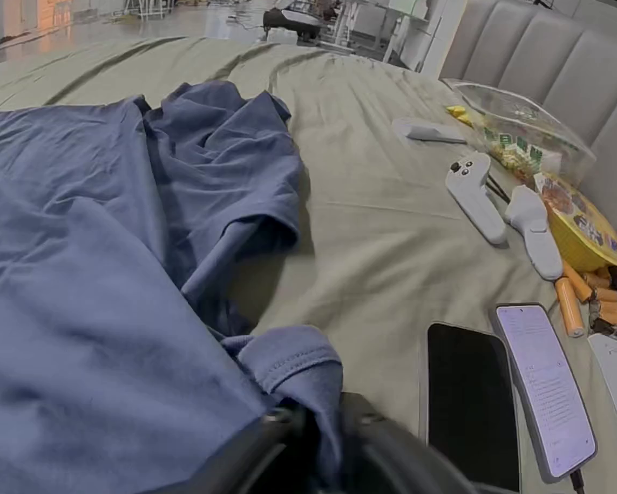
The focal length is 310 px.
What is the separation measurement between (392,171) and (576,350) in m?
0.30

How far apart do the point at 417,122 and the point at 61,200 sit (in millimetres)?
491

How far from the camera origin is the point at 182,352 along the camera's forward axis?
0.14 m

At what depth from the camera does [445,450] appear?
14.6cm

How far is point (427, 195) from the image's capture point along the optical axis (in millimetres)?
342

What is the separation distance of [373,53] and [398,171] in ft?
13.86

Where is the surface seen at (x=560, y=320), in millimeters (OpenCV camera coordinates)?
(271, 76, 249)

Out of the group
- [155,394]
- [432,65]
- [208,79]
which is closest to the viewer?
[155,394]

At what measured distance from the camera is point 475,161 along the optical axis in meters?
0.34

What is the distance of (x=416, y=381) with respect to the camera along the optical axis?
183mm

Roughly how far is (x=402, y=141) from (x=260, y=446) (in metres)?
0.44

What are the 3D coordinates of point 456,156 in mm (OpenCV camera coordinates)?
(236, -149, 444)

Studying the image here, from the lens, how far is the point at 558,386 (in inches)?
7.26

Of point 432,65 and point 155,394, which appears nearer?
point 155,394

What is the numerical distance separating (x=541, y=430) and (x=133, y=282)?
30.7 cm

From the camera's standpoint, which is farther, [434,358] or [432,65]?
[432,65]

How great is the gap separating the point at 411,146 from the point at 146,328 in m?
0.41

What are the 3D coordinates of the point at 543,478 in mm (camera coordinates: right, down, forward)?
(172, 169, 135)

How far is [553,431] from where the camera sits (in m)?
0.16

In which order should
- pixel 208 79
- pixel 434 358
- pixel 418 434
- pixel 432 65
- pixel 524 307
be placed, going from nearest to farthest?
pixel 418 434
pixel 434 358
pixel 524 307
pixel 208 79
pixel 432 65

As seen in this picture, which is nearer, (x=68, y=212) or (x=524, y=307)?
(x=68, y=212)

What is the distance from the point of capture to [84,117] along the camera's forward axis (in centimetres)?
32.2

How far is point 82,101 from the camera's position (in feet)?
1.19
